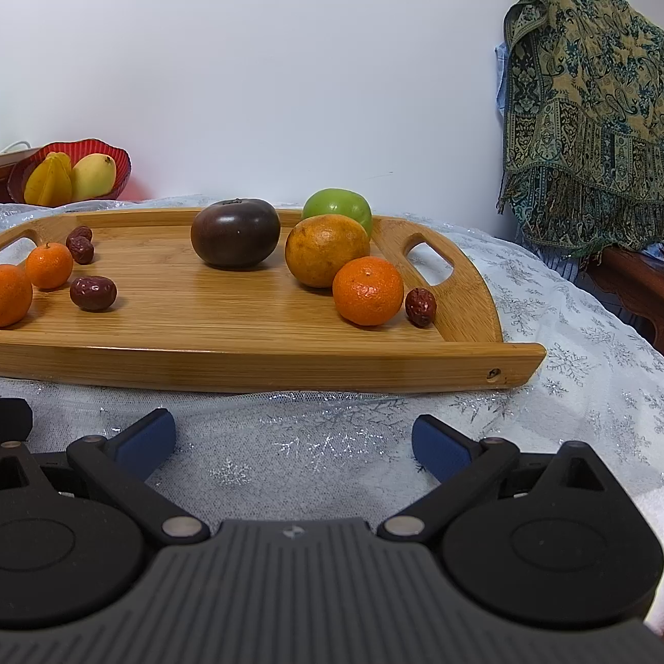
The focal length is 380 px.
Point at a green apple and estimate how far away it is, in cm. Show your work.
Pixel: (329, 201)
Endpoints: (307, 199), (371, 217)
Span in the image = √((371 − 307)² + (217 − 199)²) = 66 px
Real span ≈ 5.2 cm
Distance = focal length × real span ÷ span in the image = 380 × 5.2 ÷ 66 = 29.9 cm
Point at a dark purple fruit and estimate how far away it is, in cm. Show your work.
Pixel: (232, 234)
Endpoints: (190, 233), (279, 233)
Span in the image = 279 − 190 = 89 px
Real span ≈ 6.4 cm
Distance = focal length × real span ÷ span in the image = 380 × 6.4 ÷ 89 = 27.3 cm
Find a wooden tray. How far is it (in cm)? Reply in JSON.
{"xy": [184, 324], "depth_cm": 20.3}
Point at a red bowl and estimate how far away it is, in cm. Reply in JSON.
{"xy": [19, 176], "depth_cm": 47.6}
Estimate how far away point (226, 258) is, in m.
0.259
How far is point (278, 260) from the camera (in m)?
0.291
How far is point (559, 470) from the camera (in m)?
0.065
